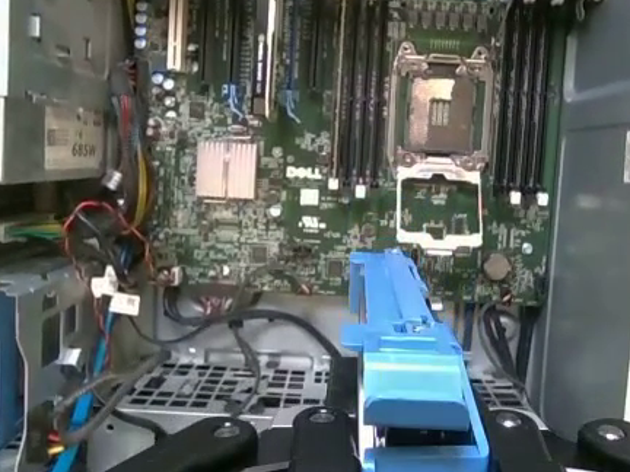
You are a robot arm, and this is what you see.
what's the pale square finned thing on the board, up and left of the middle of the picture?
it's a metal heatsink sitting on the circuit board.
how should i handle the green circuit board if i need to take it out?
ground yourself first and hold it by the edges.
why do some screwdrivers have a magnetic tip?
so the screw stays on the tip while you line it up or lift it out.
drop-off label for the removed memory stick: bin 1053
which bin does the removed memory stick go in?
bin 1053
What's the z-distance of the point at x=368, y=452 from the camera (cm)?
roughly 10.6 cm
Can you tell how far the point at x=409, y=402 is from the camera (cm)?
roughly 10.7 cm
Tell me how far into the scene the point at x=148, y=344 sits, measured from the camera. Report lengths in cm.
roughly 46.7 cm
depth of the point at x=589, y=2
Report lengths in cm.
roughly 39.1 cm
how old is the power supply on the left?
can't tell its age from a photo.
